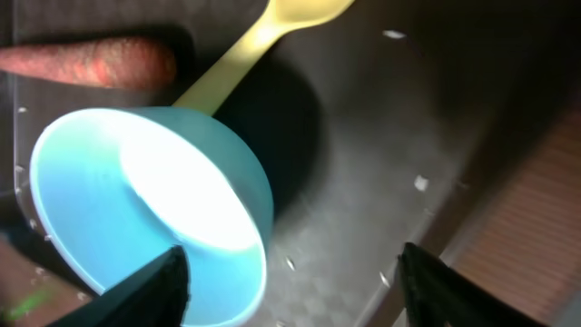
Self-check: in my camera frame, up or down to aim at the orange carrot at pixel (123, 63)?
Answer:
up
Self-check: in my camera frame, up or down to aim at the pale yellow spoon?
Answer:
up
What is the projected distance from the fingertips to the light blue cup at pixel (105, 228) along the approach direction?
Answer:
about 6.4 centimetres
Would a 14 centimetres advance of the TCP along its approach vector fall short of the orange carrot? Reply YES or NO.
Answer:
NO
Left or right: where is the orange carrot relative to the jaws?
Answer:
left
Guess how far the pale yellow spoon is from the lens.
Answer:
about 13.0 centimetres
Does the end effector need a leftward or rightward shift to align with the light blue cup?
Answer:
left
